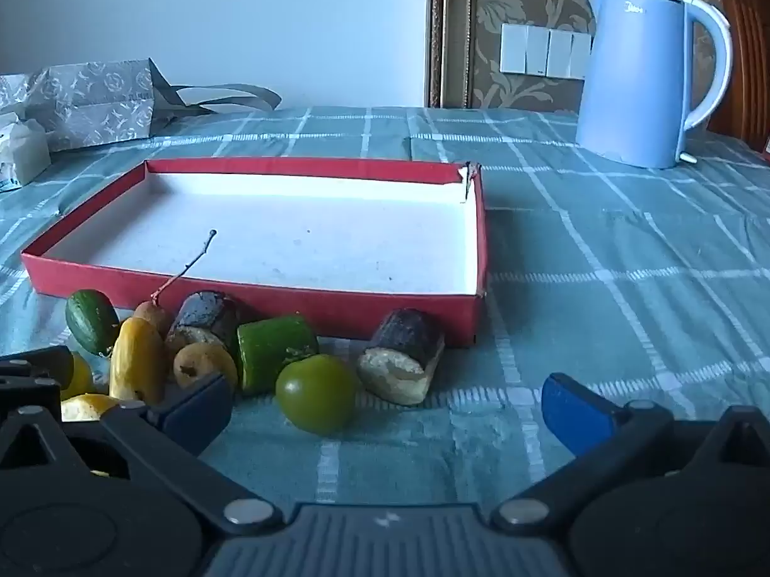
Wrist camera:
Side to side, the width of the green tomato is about 1.4 in.
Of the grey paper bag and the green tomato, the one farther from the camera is the grey paper bag.
